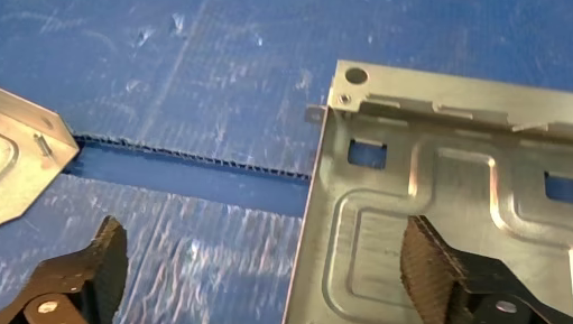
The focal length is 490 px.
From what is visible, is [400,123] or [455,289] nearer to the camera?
[455,289]

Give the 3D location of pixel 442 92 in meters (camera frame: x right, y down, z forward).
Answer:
(0.056, -0.025, 0.188)

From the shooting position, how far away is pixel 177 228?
176mm

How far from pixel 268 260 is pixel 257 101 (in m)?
0.075

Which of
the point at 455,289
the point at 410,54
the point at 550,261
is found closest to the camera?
the point at 455,289

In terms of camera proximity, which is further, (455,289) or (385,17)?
(385,17)

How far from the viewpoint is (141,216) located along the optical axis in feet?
0.583

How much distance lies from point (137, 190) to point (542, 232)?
0.481 feet

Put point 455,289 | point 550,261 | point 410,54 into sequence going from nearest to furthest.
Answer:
point 455,289 → point 550,261 → point 410,54

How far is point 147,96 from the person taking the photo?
213mm

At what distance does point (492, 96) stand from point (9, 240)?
18.5 cm

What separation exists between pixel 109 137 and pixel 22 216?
47 millimetres

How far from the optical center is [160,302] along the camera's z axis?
15.8 cm

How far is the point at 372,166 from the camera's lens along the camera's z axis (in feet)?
0.635

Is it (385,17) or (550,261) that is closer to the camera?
(550,261)

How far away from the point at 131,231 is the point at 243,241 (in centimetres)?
4.2

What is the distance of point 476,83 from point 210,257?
115 mm

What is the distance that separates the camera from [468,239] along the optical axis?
0.176 metres

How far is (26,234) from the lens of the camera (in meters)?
0.172

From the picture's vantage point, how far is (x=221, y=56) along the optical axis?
23.1 centimetres

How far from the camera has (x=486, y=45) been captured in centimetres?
23.9

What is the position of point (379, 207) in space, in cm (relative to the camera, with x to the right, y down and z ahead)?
(3.3, 1.7, 18.2)

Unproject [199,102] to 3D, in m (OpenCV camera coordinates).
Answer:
(-0.038, -0.025, 0.212)
